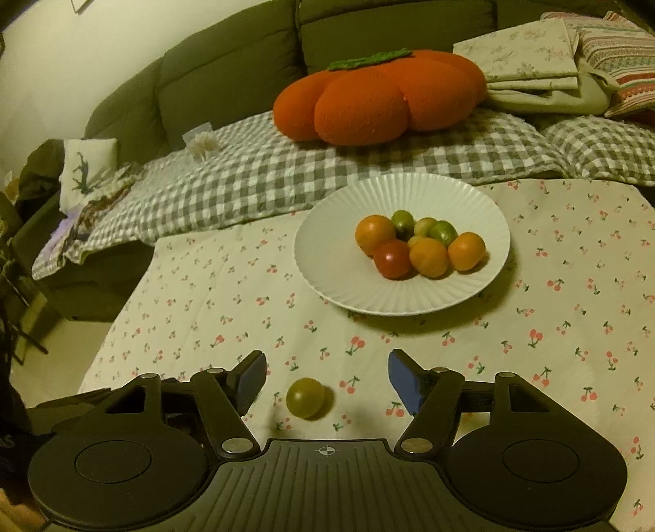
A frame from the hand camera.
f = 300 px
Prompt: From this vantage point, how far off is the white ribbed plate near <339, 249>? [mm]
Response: 310 mm

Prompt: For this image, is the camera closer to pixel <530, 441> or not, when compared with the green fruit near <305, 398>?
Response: yes

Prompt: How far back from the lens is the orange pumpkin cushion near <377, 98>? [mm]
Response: 326 mm

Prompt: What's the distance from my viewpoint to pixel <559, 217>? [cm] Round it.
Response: 27 cm

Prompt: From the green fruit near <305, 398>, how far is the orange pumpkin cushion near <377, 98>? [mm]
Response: 342 mm

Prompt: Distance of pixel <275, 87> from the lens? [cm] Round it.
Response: 76 cm

